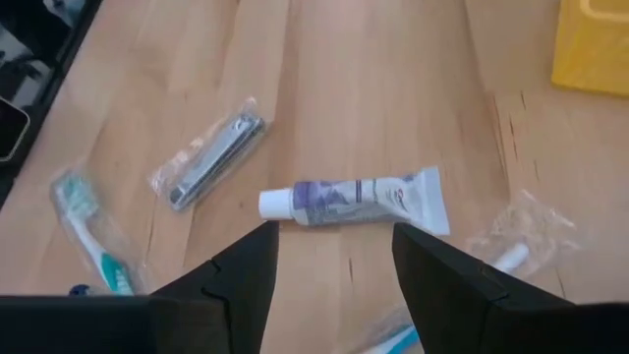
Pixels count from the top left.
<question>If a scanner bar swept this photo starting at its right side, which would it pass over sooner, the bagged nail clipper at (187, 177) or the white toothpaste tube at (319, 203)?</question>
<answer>The white toothpaste tube</answer>
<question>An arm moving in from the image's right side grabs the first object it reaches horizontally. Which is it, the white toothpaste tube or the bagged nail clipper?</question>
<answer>The white toothpaste tube</answer>
